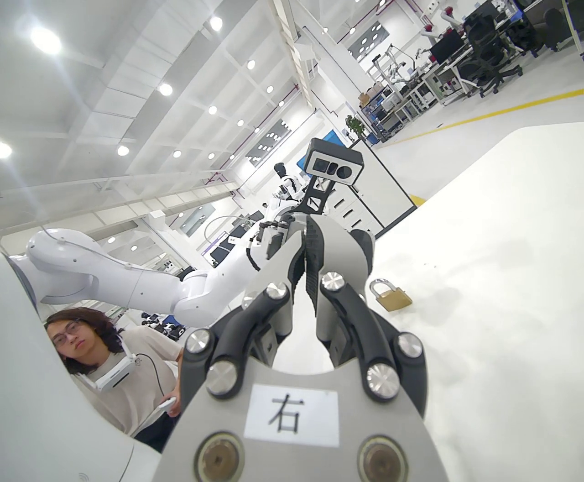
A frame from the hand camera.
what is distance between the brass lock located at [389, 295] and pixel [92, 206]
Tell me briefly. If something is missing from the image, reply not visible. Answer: distance from the brass lock located at [389, 295] to pixel [92, 206] is roughly 5.40 metres
